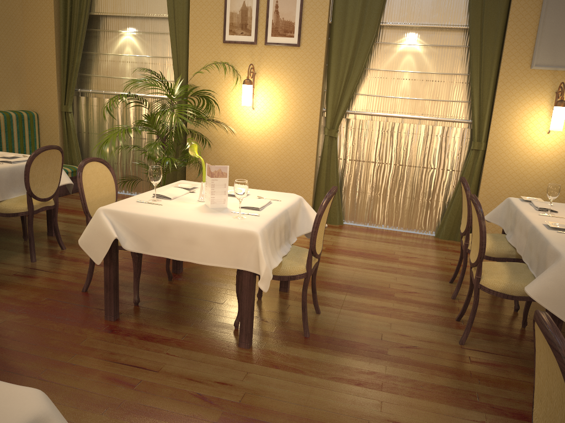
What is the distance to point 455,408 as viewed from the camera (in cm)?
249

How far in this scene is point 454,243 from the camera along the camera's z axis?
215 inches

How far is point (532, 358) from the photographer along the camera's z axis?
10.0ft

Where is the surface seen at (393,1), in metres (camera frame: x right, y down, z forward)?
(1.19, -2.27, 5.27)

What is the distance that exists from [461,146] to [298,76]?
1.99 metres

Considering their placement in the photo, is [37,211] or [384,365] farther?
[37,211]

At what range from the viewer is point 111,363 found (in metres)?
2.67

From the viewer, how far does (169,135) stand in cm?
604

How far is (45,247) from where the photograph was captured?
4406mm

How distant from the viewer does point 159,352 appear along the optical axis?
2.82 meters

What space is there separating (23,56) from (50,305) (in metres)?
4.51

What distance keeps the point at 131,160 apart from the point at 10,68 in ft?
6.12

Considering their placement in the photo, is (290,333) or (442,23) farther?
(442,23)

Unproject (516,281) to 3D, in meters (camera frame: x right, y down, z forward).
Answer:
(1.43, 0.43, 3.00)

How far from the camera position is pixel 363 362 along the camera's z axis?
287 centimetres

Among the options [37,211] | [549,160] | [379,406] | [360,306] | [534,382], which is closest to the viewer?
[534,382]

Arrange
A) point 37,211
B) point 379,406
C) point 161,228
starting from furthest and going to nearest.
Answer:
1. point 37,211
2. point 161,228
3. point 379,406

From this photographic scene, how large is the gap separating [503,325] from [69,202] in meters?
4.99

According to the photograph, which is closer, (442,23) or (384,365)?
(384,365)

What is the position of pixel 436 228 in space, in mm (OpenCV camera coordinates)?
(1793, 196, 5710)

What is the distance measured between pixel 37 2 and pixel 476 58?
5384 mm

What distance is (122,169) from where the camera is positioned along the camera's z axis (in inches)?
261

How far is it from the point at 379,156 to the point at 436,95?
917 millimetres
